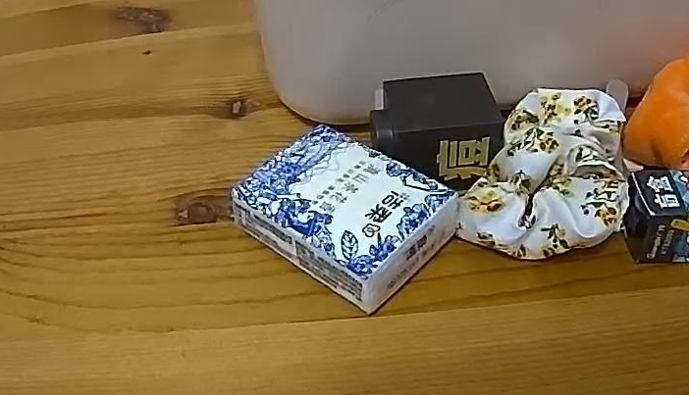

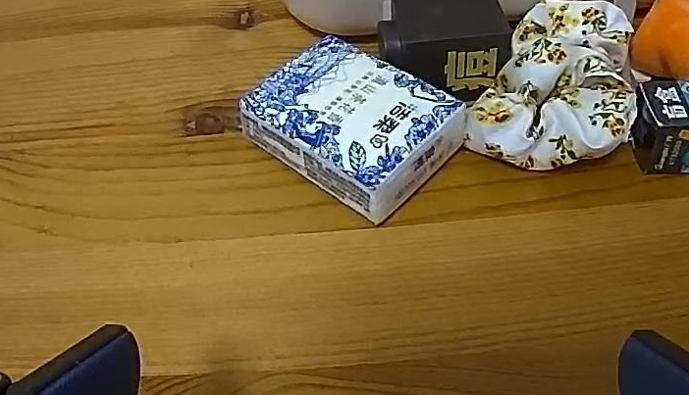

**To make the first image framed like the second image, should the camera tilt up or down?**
Down.

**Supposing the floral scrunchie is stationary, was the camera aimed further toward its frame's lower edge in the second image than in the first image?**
Yes.

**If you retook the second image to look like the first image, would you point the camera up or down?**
Up.

